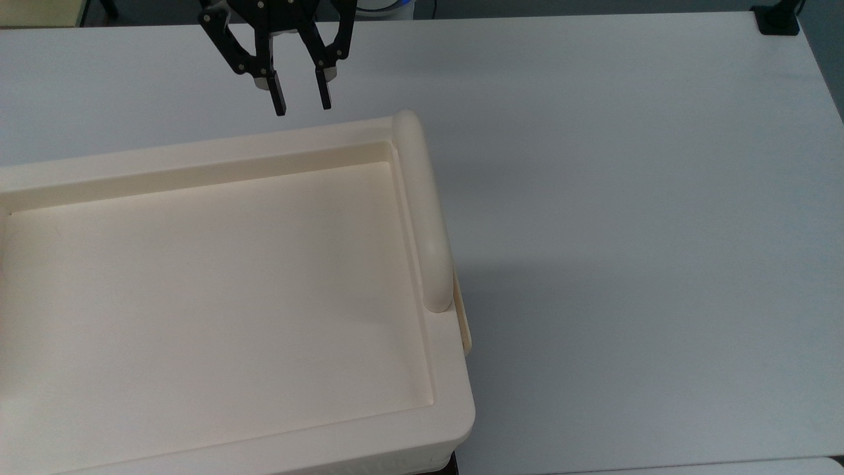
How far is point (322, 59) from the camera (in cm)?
52.4
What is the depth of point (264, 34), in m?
0.504
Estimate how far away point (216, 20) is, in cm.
49.9
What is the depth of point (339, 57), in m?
0.524
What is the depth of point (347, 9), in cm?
50.3
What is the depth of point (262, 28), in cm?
50.1
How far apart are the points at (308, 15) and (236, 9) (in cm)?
6.0
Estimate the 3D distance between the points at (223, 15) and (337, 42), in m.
0.099
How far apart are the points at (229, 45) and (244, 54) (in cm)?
2.5
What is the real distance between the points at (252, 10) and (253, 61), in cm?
4.8
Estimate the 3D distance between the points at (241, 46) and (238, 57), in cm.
2.0
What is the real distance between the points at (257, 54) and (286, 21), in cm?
3.9
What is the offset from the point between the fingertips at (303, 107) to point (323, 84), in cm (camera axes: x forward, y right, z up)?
-2.1, 2.2, 1.6
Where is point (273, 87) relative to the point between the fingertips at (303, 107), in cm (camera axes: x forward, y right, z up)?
-2.4, -2.3, 1.3
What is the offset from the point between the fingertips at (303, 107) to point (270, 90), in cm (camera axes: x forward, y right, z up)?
-2.3, -2.6, 1.1
